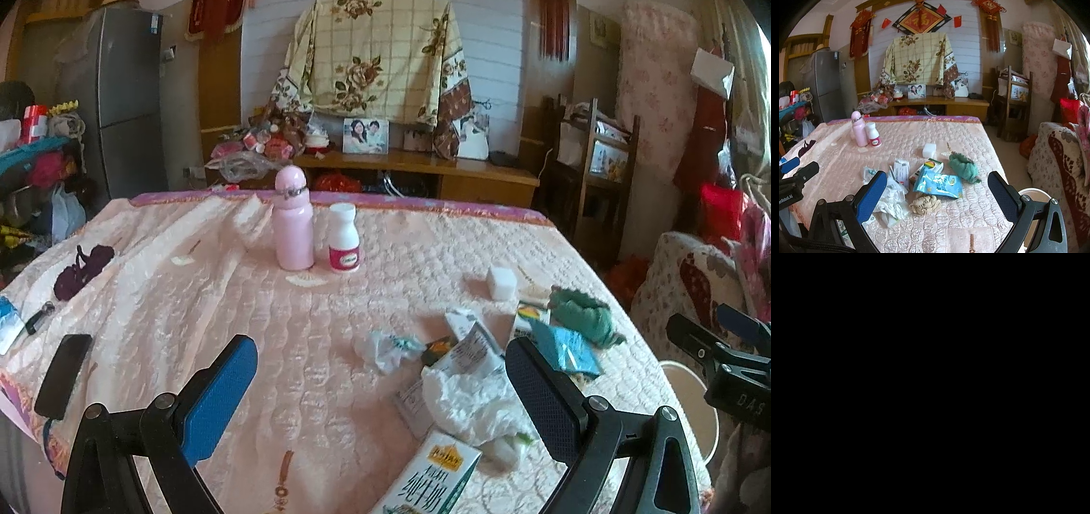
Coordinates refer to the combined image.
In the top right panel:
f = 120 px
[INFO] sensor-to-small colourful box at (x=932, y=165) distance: 35.2 centimeters.
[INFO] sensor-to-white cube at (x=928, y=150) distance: 42.1 centimeters.
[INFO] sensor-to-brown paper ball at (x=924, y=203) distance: 22.7 centimeters.
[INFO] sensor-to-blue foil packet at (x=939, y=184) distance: 27.5 centimeters.
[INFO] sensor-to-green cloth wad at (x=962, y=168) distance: 32.1 centimeters.
